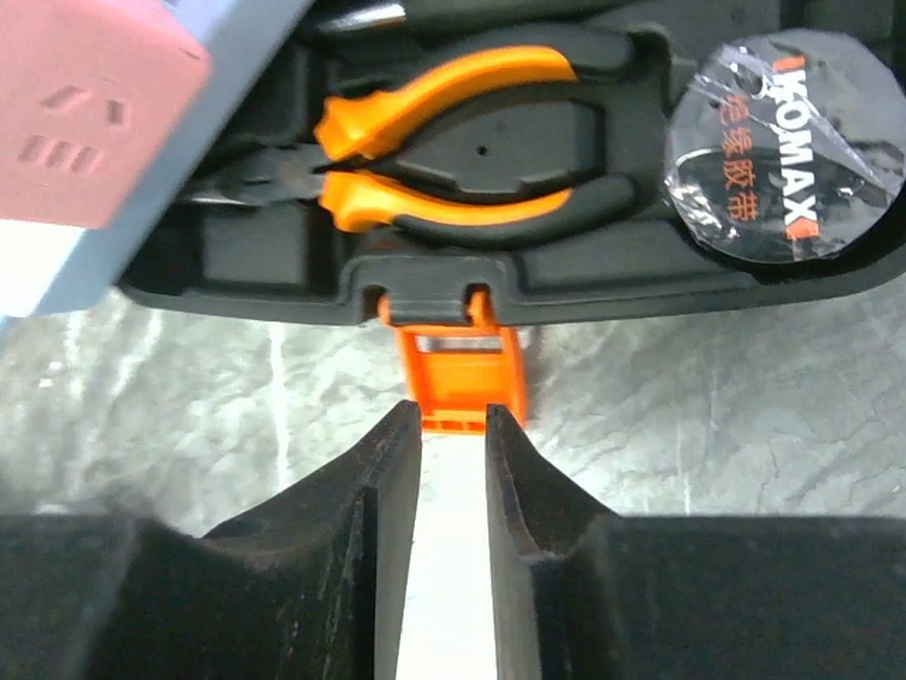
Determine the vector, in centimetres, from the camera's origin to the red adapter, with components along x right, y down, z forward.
(-9.1, -5.0, 12.5)
